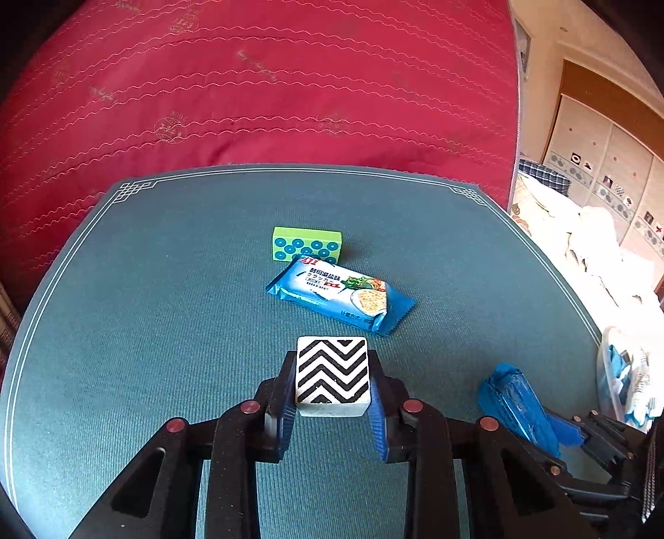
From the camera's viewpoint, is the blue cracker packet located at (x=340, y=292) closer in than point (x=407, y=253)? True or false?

True.

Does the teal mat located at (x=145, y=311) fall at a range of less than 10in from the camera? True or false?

True.

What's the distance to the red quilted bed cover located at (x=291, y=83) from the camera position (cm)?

Depth: 35.9cm.

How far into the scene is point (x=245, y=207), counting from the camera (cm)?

Looks like 29.5cm.

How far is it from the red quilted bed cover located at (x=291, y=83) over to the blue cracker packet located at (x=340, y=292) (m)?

Close to 0.437m.

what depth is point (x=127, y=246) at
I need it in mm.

Roughly 221mm from the viewpoint.

